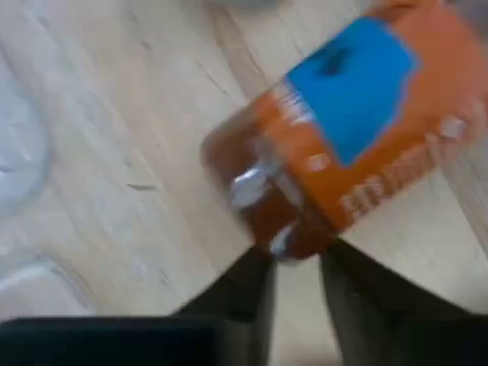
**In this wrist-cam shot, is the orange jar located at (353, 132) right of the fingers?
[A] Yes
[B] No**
[A]

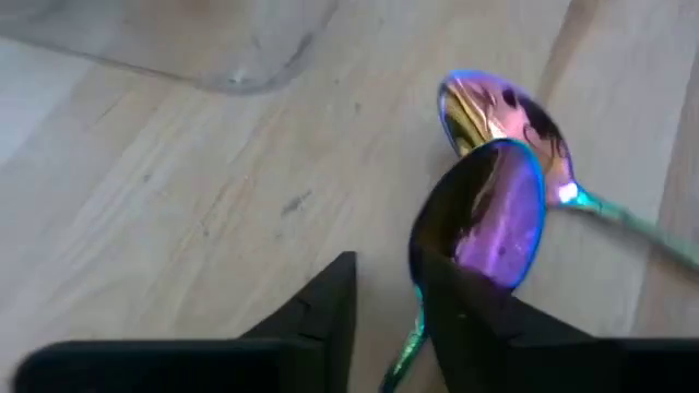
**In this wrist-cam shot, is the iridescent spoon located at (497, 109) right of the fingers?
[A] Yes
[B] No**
[A]

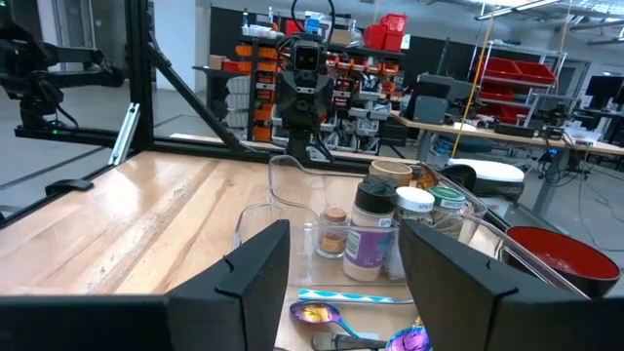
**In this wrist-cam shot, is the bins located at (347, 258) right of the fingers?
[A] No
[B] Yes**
[B]

